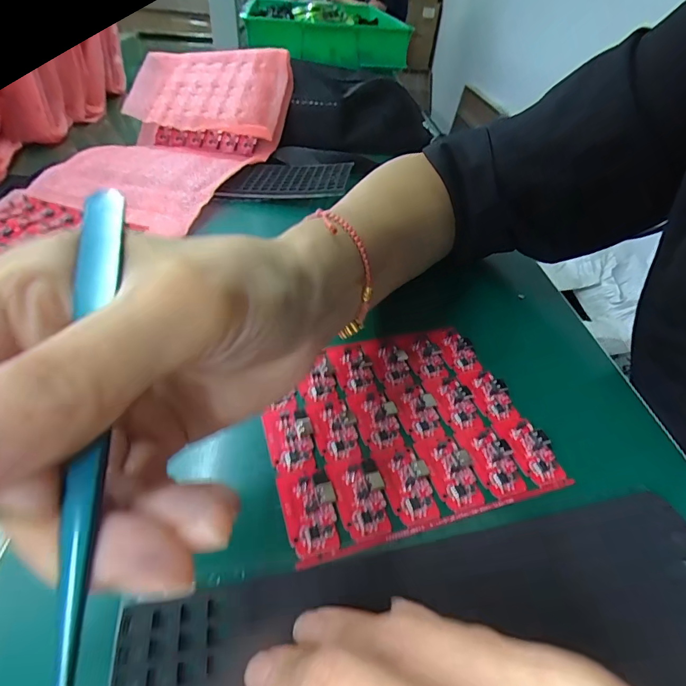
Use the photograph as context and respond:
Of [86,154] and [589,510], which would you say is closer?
[589,510]

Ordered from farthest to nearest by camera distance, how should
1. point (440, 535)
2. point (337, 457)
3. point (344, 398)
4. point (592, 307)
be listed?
point (592, 307), point (344, 398), point (337, 457), point (440, 535)

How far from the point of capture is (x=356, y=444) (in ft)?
0.658

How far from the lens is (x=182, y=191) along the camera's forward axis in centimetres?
37.2

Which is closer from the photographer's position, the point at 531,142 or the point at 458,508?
the point at 458,508

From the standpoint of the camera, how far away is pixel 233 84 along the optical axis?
18.09 inches

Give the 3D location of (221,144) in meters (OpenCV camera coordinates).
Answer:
(-0.139, -0.228, 0.479)

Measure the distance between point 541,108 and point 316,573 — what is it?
0.283 meters

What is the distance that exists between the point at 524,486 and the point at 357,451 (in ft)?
0.254

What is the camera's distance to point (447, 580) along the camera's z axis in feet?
0.512

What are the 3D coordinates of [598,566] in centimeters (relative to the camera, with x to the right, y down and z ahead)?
(9.9, 8.6, 16.1)

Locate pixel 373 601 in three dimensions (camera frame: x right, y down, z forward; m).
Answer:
(0.011, 0.093, 0.149)

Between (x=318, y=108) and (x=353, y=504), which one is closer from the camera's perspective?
(x=353, y=504)

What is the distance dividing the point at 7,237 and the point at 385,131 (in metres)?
0.404

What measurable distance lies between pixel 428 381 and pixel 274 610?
5.31 inches

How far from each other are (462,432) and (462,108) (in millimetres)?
2815

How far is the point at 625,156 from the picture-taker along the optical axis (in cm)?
21.4

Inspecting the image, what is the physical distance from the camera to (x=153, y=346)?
0.088 m

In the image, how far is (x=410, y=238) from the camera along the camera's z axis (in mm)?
275

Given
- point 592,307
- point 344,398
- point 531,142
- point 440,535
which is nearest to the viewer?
point 440,535

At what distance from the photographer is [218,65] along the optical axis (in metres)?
0.468

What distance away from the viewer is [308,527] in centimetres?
16.8

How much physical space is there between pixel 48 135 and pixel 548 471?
0.584 metres
